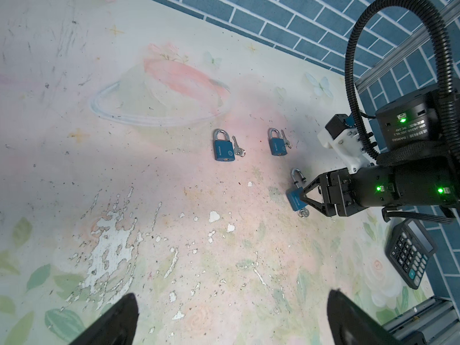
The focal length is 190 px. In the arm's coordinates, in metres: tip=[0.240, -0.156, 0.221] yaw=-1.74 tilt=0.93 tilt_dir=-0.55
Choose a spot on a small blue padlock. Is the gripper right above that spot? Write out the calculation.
Small blue padlock: at (224, 153)
Where the gripper would land: (161, 281)
Offset right in the image ≈ 0.086 m
Offset up in the image ≈ 0.202 m
Image right, in the arm's axes = (cos(yaw), sin(yaw)) = (cos(-1.74), sin(-1.74)) = (-0.168, -0.986)
Image up, in the arm's axes = (-sin(yaw), cos(yaw)) = (0.986, -0.168)
Move = offset right · image right + offset up · image up = 0.086 · (-0.168, -0.986) + 0.202 · (0.986, -0.168) = (0.185, -0.119) m
Goal = tip + move = (0.240, -0.156) + (0.185, -0.119) = (0.425, -0.275) m
Length of the move = √(0.185² + (-0.119)²) = 0.220 m
Lined up (within 0.02 m)? 0.220 ≥ 0.02, so no
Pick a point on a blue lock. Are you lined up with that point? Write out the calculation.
Blue lock: at (293, 194)
Where the gripper would land: (161, 281)
Offset right in the image ≈ 0.242 m
Offset up in the image ≈ 0.147 m
Image right, in the arm's axes = (cos(yaw), sin(yaw)) = (cos(-1.74), sin(-1.74)) = (-0.168, -0.986)
Image up, in the arm's axes = (-sin(yaw), cos(yaw)) = (0.986, -0.168)
Move = offset right · image right + offset up · image up = 0.242 · (-0.168, -0.986) + 0.147 · (0.986, -0.168) = (0.104, -0.263) m
Goal = tip + move = (0.240, -0.156) + (0.104, -0.263) = (0.344, -0.419) m
Length of the move = √(0.104² + (-0.263)²) = 0.283 m
Lined up (within 0.02 m)? 0.283 ≥ 0.02, so no
